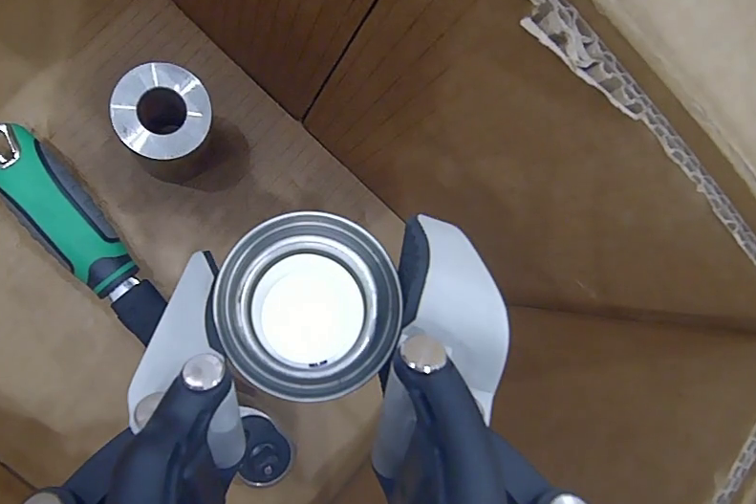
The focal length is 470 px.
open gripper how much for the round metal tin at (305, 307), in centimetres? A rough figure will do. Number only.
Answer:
4
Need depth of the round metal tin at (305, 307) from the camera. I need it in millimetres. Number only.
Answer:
92
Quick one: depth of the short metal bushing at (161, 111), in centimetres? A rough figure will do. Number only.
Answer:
19
